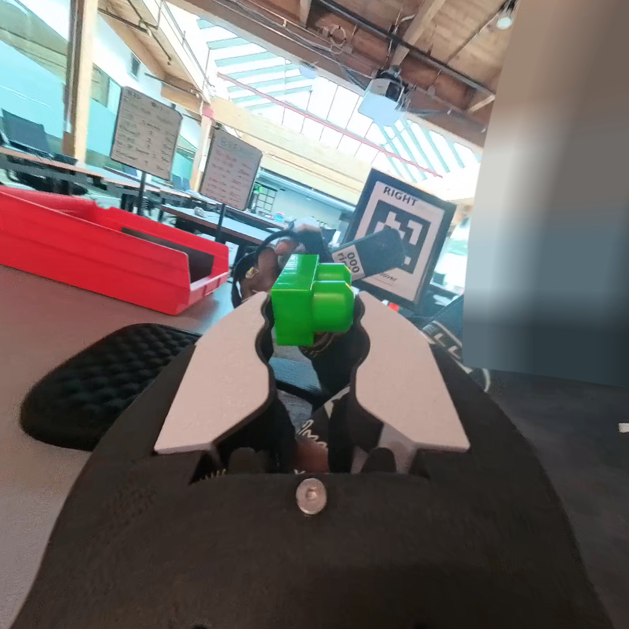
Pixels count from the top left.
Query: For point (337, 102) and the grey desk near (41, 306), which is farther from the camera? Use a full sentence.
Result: Given point (337, 102) and the grey desk near (41, 306), the farther one from the lens is point (337, 102).
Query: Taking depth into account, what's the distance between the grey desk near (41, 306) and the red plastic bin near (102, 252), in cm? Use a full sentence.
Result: Going straight from the grey desk near (41, 306) to the red plastic bin near (102, 252) covers 9.7 centimetres.
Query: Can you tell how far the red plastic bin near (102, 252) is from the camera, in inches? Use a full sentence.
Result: Measured from the camera, the red plastic bin near (102, 252) is 14.3 inches away.
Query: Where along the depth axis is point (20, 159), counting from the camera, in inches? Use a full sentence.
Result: In this image, the depth of point (20, 159) is roughly 73.4 inches.
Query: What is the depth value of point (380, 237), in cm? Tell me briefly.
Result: The range from the camera to point (380, 237) is 29.4 centimetres.
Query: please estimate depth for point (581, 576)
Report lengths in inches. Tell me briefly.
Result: The camera sees point (581, 576) at a depth of 1.7 inches.
